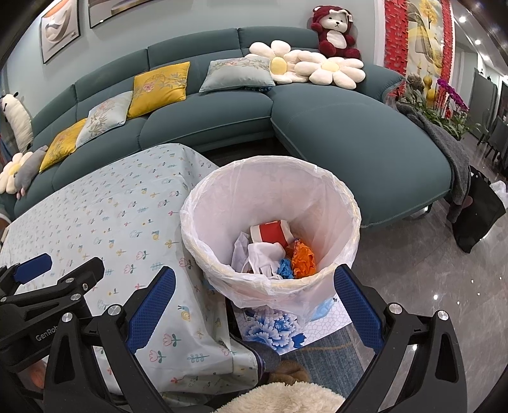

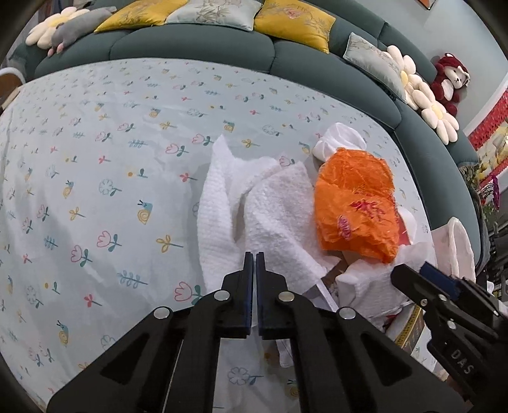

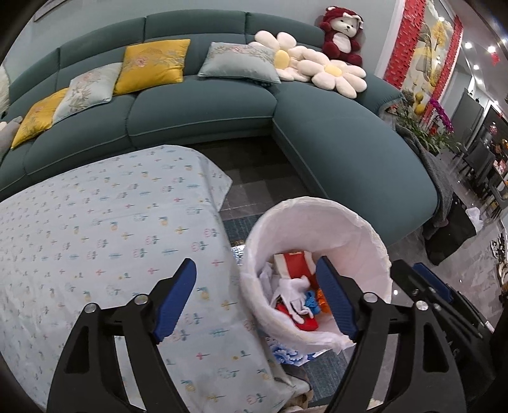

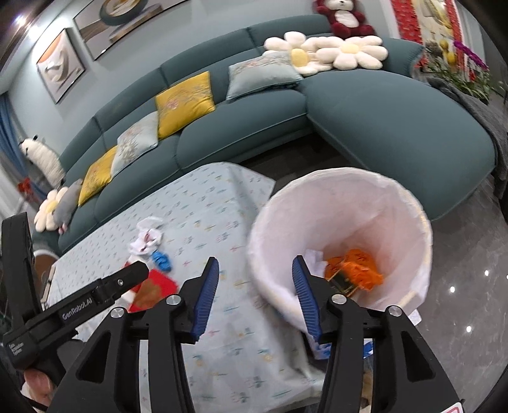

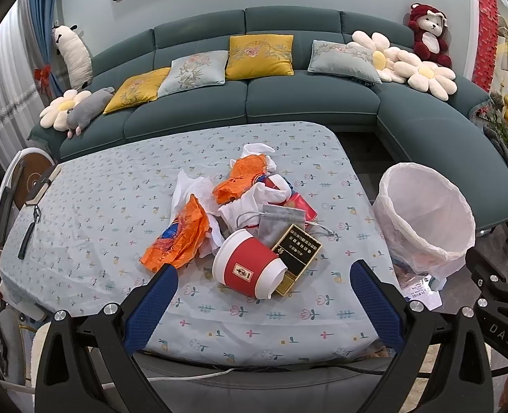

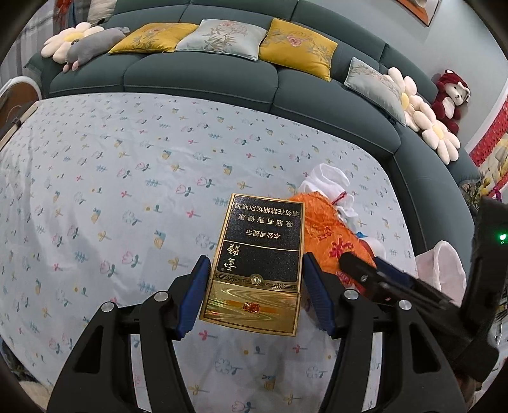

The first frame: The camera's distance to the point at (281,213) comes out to 0.424 metres.
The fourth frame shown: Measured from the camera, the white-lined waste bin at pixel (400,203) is 0.238 metres away.
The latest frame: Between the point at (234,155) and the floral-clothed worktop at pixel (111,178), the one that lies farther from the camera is the point at (234,155).
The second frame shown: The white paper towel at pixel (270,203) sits 0.141 metres from the camera.
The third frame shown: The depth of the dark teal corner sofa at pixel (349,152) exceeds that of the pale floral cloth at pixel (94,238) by 0.327 metres.
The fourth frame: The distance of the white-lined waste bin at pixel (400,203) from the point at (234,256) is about 0.269 metres.
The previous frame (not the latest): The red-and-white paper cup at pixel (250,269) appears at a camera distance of 0.256 metres.
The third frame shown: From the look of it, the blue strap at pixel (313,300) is 0.359 metres from the camera.
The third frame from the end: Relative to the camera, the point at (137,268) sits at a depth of 0.147 metres.
